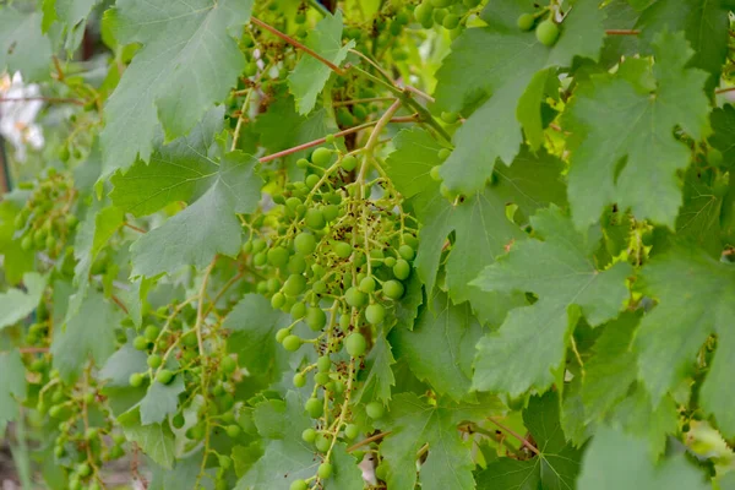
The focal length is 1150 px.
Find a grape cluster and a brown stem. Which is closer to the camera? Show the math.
Grape cluster: pixel (47, 213), depth ≈ 89.1 cm
Brown stem: pixel (336, 135), depth ≈ 65.1 cm
Depths: 65.1 < 89.1
Answer: brown stem
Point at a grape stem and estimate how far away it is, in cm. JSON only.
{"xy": [516, 436], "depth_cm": 65.1}
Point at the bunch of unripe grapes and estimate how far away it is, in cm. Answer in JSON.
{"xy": [335, 281], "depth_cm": 63.2}
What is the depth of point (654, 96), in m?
0.526
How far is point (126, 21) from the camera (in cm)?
63.3
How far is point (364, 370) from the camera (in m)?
0.642
